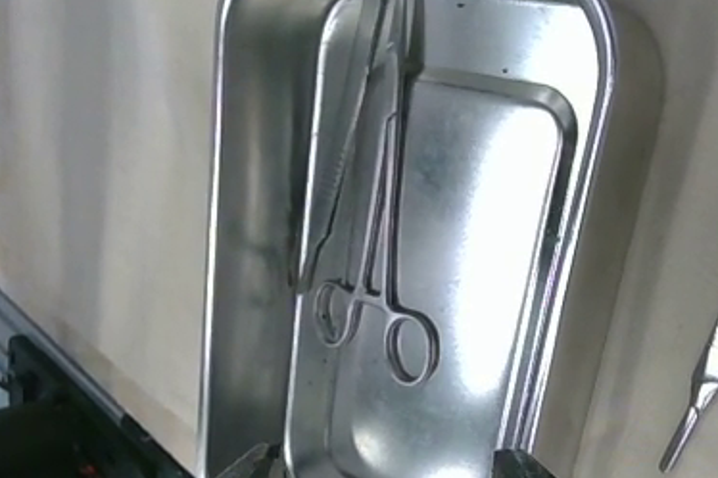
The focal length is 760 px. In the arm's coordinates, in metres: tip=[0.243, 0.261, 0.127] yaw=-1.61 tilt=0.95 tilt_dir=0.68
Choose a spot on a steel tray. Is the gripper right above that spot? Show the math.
Steel tray: pixel (530, 93)
Spot straight below the gripper: (634, 362)
Gap right in the image ≈ -0.039 m
Gap up in the image ≈ 0.081 m
Image right, in the arm's axes = (cos(yaw), sin(yaw)) = (cos(-1.61), sin(-1.61)) = (-0.039, -0.999)
Image up, in the arm's axes = (-sin(yaw), cos(yaw)) = (0.999, -0.039)
Move = gap right * image right + gap up * image up = -0.039 * (-0.039, -0.999) + 0.081 * (0.999, -0.039) = (0.082, 0.036) m
New position = tip + move = (0.243, 0.261) + (0.082, 0.036) = (0.325, 0.297) m
Distance to move = sqrt(0.082^2 + 0.036^2) = 0.090 m
Lined up (within 0.02 m)? 0.090 >= 0.02, so no
